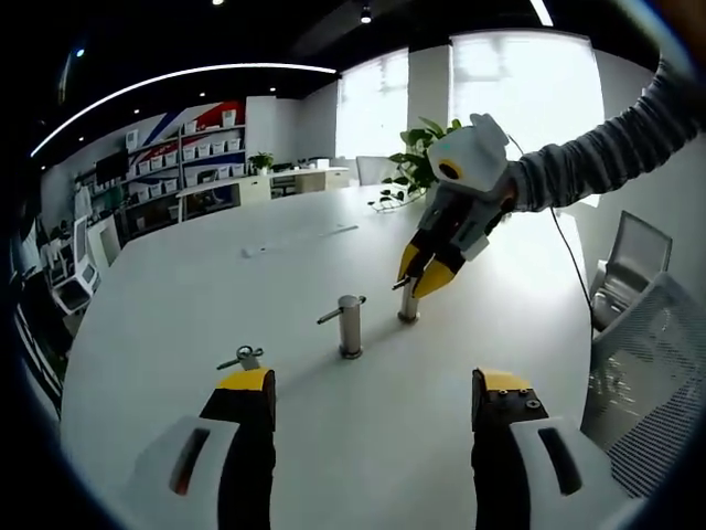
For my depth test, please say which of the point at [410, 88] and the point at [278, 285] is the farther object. The point at [410, 88] is further away.
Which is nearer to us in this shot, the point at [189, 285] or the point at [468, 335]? The point at [468, 335] is nearer the lens.
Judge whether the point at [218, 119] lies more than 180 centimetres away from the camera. yes
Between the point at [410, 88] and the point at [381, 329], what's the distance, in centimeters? The distance is about 327.7 centimetres.
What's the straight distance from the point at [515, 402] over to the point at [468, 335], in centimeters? Approximately 19.6 centimetres.
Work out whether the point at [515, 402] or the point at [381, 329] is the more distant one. The point at [381, 329] sits farther back.
